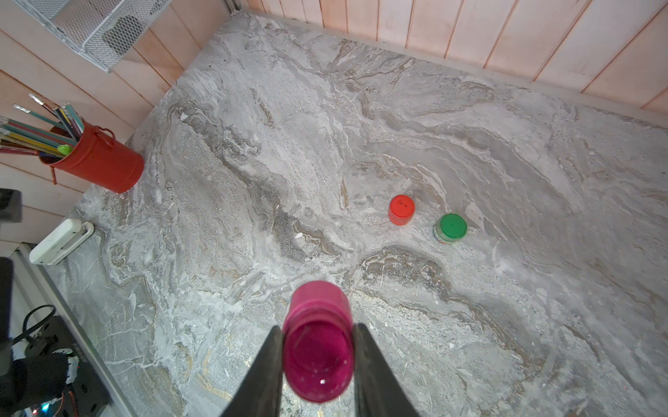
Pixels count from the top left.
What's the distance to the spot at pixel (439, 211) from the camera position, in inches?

13.3

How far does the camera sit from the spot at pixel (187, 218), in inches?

17.1

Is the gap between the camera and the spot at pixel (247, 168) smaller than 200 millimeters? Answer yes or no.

no

